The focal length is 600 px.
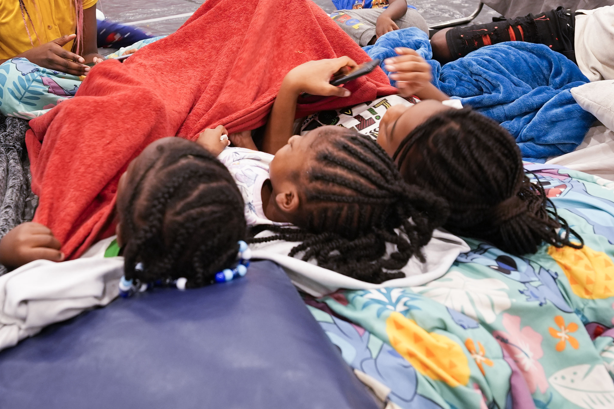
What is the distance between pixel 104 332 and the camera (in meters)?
0.81

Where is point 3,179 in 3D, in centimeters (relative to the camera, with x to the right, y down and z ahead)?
(-73, -6, 134)

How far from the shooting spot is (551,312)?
44.8 inches

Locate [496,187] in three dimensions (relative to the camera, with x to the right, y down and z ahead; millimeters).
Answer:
(348, -40, 1207)

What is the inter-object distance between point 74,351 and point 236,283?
0.25 meters

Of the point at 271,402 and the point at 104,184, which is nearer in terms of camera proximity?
the point at 271,402

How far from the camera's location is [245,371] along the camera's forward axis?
0.72 m

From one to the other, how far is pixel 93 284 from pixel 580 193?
3.68ft

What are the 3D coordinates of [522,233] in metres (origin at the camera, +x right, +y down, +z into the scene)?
(0.39, 0.05, 1.22)

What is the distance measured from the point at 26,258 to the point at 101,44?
1699 mm

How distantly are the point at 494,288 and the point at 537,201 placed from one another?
28 cm

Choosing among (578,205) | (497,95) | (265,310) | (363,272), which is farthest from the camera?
(497,95)

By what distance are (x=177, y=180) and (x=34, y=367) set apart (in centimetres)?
33

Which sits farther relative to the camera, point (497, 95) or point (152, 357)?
point (497, 95)

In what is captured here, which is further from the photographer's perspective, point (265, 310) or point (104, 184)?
point (104, 184)

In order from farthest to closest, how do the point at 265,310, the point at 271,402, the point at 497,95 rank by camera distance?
the point at 497,95 > the point at 265,310 > the point at 271,402

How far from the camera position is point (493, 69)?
2.16 m

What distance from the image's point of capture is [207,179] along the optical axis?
0.94 metres

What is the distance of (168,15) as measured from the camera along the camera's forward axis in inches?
137

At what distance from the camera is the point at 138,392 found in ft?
2.31

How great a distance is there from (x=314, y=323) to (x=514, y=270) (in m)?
0.46

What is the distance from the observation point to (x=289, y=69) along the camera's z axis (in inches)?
63.0

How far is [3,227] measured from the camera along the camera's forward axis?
1.17 m
